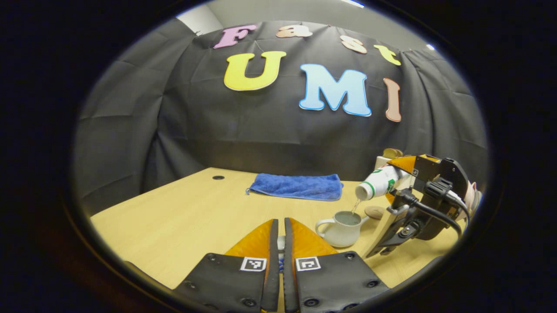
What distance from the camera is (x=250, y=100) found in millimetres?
654

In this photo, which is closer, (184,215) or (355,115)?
(184,215)

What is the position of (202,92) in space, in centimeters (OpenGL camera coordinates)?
(-45.7, 44.0, -62.9)

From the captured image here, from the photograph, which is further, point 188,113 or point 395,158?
point 188,113

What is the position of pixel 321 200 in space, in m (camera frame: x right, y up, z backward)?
(0.142, -0.167, -0.473)

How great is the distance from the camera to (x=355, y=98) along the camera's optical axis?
2.022 feet

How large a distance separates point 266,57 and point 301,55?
203mm

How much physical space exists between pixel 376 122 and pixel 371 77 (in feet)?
1.13

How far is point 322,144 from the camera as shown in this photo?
0.69 meters

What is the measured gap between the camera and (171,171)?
692mm

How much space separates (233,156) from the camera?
2.407 ft

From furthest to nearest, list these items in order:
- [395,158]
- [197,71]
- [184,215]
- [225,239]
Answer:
[197,71], [395,158], [184,215], [225,239]

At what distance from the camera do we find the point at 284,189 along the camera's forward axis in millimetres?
514

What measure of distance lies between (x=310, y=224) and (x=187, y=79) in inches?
41.64

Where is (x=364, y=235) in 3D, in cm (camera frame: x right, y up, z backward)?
(20.0, -20.9, -24.9)

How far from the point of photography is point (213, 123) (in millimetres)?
680

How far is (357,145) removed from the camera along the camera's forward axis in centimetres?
67.1

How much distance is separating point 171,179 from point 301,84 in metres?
1.00

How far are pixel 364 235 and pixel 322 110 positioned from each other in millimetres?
633

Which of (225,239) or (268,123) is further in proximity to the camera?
(268,123)

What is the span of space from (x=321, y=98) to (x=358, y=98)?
217 millimetres

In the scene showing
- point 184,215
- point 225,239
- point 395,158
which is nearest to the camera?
point 225,239

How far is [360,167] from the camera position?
69.8 centimetres
